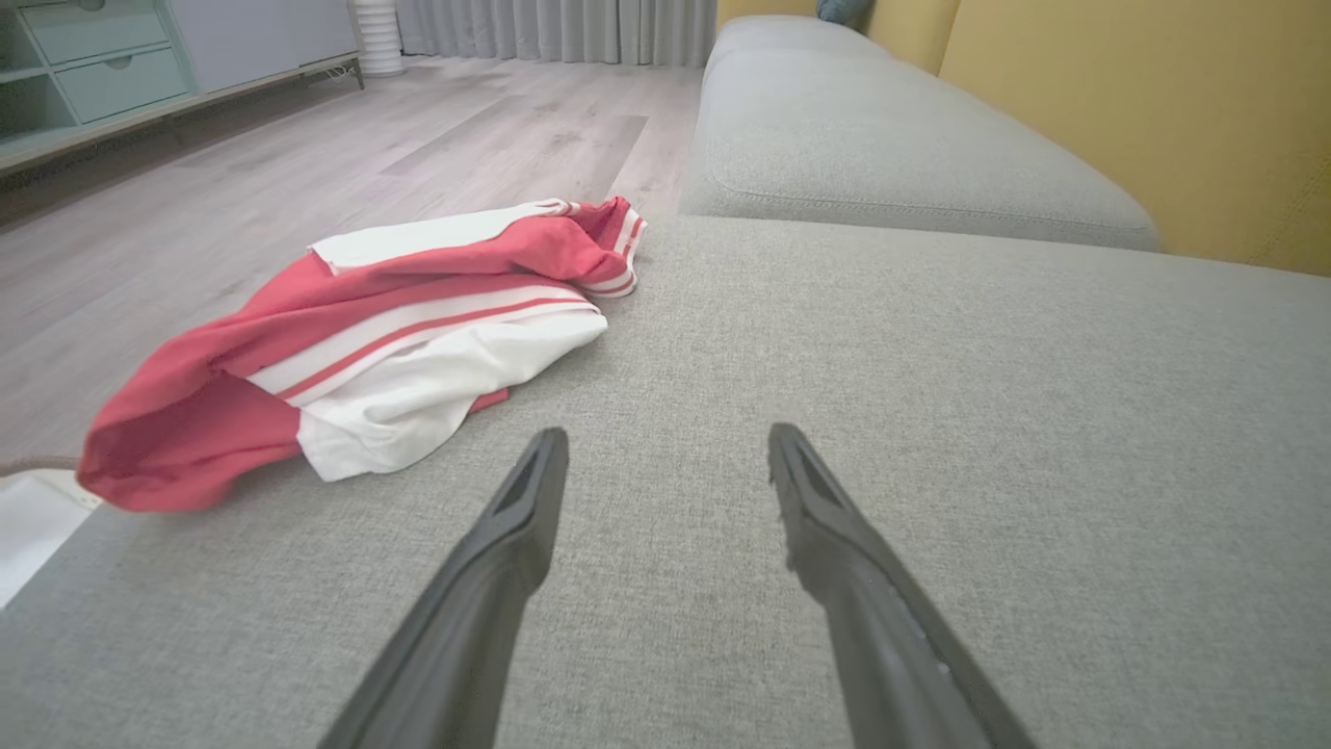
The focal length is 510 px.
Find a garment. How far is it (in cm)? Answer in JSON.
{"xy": [396, 334], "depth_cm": 20.3}
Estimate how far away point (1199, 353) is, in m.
0.259
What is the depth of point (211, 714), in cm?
14.2
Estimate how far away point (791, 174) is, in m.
0.579
